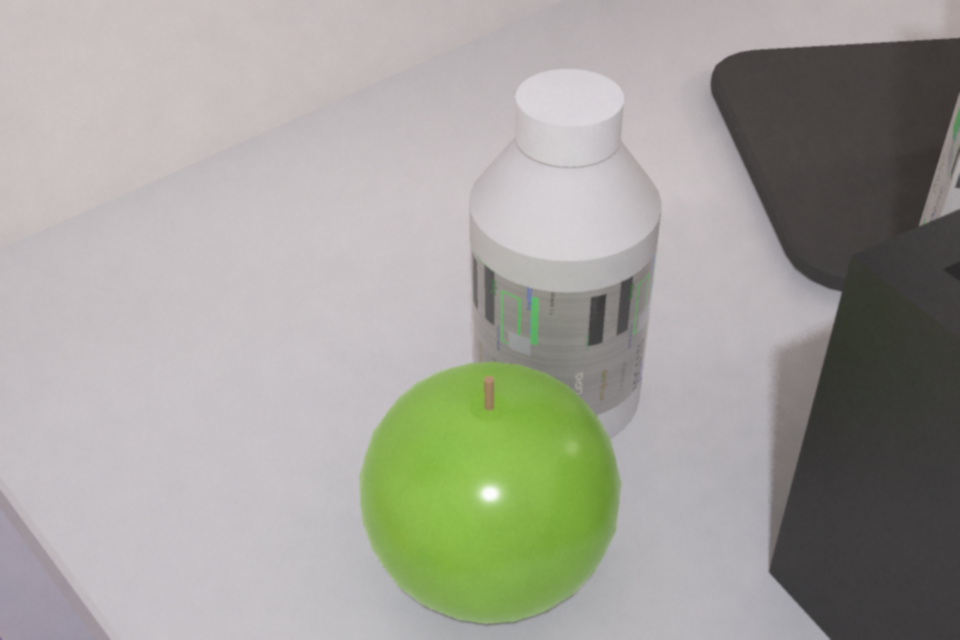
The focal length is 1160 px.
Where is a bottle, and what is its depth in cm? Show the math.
Location: (566, 245)
Edges: (470, 239), (655, 261)
Size in the image = √((655 − 470)² + (261 − 239)²) = 186 px
True size ≈ 5.5 cm
Depth = focal length × true size / size in the image = 1160 × 5.5 / 186 = 34.3 cm
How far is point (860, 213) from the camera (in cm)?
45.3
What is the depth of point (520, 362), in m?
0.354
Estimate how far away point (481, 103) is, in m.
0.535
